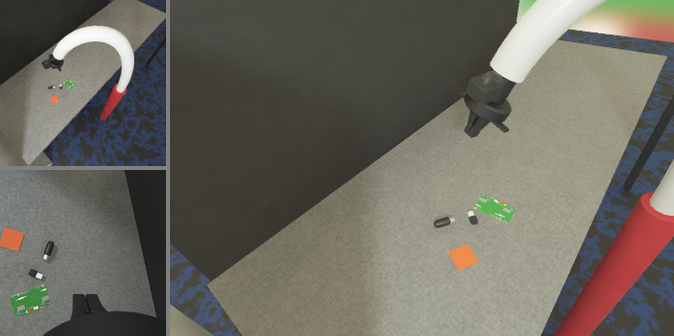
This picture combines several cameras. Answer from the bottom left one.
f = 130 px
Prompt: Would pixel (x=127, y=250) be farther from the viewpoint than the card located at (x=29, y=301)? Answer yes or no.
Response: Yes.

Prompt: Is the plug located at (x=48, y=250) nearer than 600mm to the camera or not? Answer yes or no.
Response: Yes.

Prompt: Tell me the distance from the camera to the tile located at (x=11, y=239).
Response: About 282mm.

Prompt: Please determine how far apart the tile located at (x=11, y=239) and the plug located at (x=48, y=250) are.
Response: About 92mm.

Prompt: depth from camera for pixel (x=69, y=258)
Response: About 346mm.

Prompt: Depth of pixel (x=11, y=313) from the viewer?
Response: About 278mm.

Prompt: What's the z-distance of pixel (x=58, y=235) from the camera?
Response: About 336mm.

